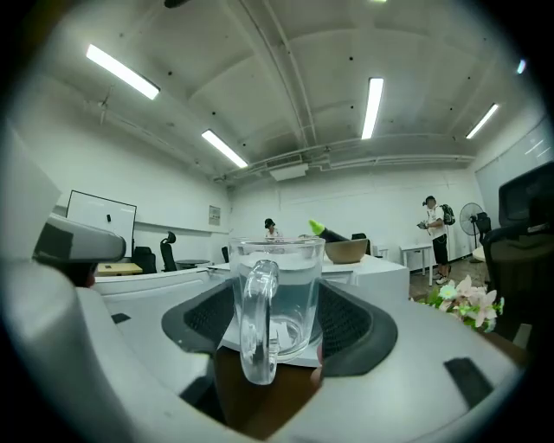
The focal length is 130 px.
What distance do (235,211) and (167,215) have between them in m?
2.294

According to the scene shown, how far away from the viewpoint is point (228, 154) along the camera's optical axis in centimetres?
248.9

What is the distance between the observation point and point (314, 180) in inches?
144.48

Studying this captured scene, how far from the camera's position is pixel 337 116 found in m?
2.378

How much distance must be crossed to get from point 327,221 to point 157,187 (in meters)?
4.331

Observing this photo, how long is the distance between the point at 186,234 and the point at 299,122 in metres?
3.866

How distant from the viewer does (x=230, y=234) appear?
4.534m

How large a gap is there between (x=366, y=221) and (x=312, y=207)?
1.508 m

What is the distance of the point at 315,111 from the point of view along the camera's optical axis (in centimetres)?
228.4

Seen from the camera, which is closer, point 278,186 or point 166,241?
point 166,241

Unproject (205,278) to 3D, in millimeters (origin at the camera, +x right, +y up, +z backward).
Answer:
(-193, -157, -309)

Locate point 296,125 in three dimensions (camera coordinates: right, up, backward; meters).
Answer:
(0.413, 2.054, -2.485)

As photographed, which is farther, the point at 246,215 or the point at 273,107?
the point at 246,215

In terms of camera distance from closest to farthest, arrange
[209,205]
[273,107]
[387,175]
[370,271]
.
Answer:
[370,271], [273,107], [387,175], [209,205]

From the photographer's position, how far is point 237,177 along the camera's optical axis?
3793 mm

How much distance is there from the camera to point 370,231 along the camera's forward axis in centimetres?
291.7

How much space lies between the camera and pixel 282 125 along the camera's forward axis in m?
2.600
